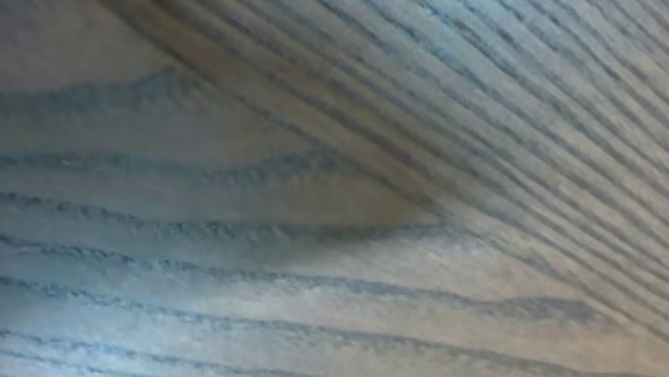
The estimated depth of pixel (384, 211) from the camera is 6 inches.
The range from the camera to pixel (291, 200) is 6 inches.
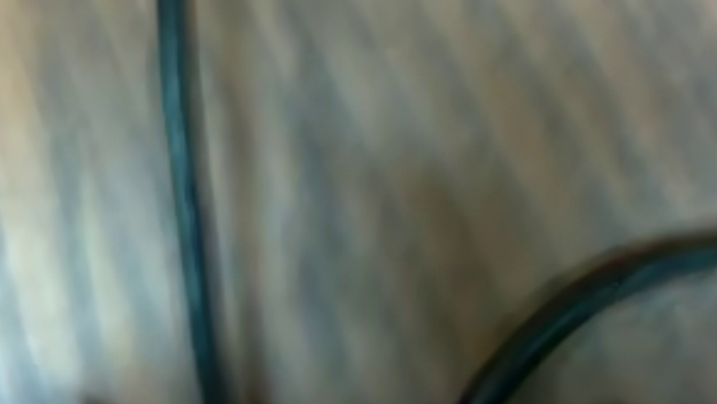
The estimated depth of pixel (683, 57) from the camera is 4 inches.
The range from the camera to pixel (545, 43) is 4 inches.
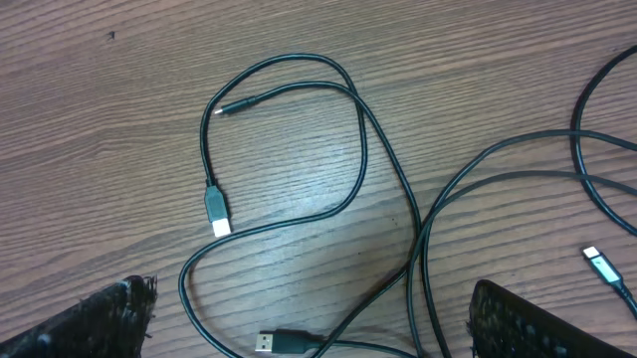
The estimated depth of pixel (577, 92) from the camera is 10 inches.
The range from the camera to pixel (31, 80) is 12 inches.
